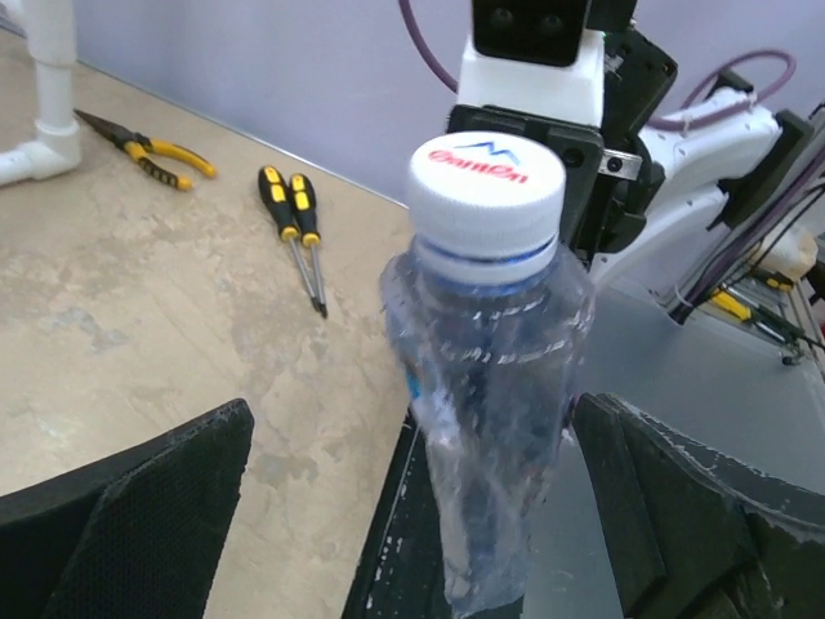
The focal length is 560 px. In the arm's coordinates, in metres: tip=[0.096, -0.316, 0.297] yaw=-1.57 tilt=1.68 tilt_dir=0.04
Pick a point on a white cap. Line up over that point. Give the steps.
White cap: pixel (485, 177)
Where the gripper would land: (424, 405)
Error right in the picture ≈ -0.011 m, after correcting for the viewing angle (in raw pixels, the point is right of the landing spot)
Error up in the picture ≈ -0.003 m
Picture right, in the arm's axes = (cos(yaw), sin(yaw)) = (cos(-1.57), sin(-1.57)) = (0.001, -1.000)
Picture up, in the arm's axes = (-sin(yaw), cos(yaw)) = (1.000, 0.001)
Move = error right × picture right + error up × picture up = -0.011 × (0.001, -1.000) + (-0.003) × (1.000, 0.001) = (-0.003, 0.011) m
New position = tip + move = (0.096, -0.316) + (-0.003, 0.011) = (0.093, -0.305) m
Distance to move = √((-0.003)² + 0.011²) = 0.011 m
Lined up already (within 0.02 m)? 0.011 < 0.02, so yes
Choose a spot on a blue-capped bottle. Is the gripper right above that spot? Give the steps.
Blue-capped bottle: pixel (485, 286)
Where the gripper would land: (424, 405)
Error right in the picture ≈ -0.005 m, after correcting for the viewing angle (in raw pixels, the point is right of the landing spot)
Error up in the picture ≈ -0.014 m, after correcting for the viewing angle (in raw pixels, the point is above the landing spot)
Picture right, in the arm's axes = (cos(yaw), sin(yaw)) = (cos(-1.57), sin(-1.57)) = (0.001, -1.000)
Picture up, in the arm's axes = (-sin(yaw), cos(yaw)) = (1.000, 0.001)
Move = error right × picture right + error up × picture up = -0.005 × (0.001, -1.000) + (-0.014) × (1.000, 0.001) = (-0.014, 0.005) m
New position = tip + move = (0.096, -0.316) + (-0.014, 0.005) = (0.082, -0.311) m
Distance to move = √((-0.014)² + 0.005²) = 0.015 m
Lined up (within 0.02 m)? 0.015 < 0.02, so yes
